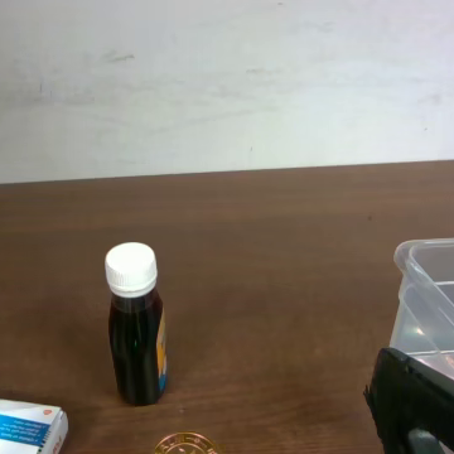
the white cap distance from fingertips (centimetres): 14
